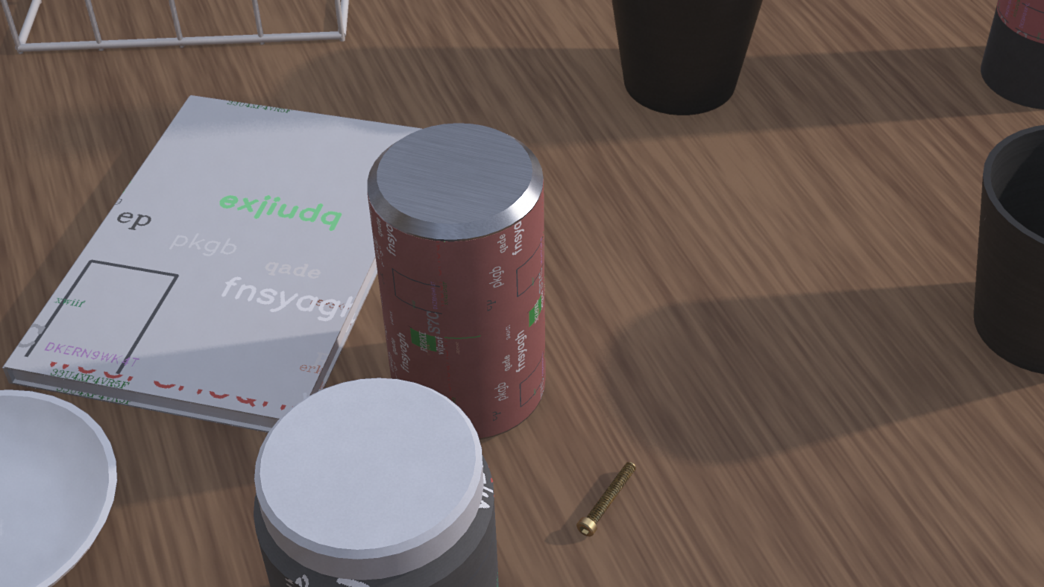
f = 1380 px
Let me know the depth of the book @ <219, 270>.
Around 639 mm.

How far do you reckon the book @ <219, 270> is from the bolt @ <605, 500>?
Estimated: 216 mm.

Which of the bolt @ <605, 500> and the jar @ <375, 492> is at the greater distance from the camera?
Probably the bolt.

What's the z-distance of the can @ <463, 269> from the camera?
Roughly 504 mm.

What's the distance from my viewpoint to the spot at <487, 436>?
The camera is 574 mm from the spot at <487, 436>.

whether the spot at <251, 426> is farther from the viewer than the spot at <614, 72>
no

